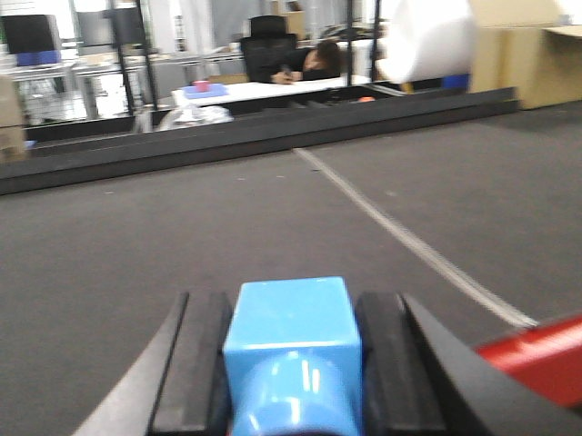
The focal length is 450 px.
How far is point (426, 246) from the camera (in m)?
0.704
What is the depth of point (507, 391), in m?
0.073
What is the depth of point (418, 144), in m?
1.179
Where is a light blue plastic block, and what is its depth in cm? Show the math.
Position in the image: (288, 331)
Opposite edges: (224, 356), (362, 356)
Apparent size = 362 - 224 = 138 px
Actual size: about 2.8 cm
Depth = focal length * actual size / apparent size = 450 * 2.8 / 138 = 9.1 cm
